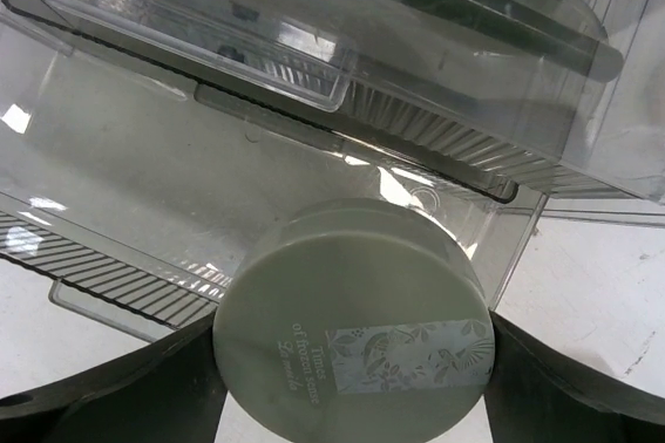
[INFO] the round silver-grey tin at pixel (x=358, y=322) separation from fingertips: 33 mm.
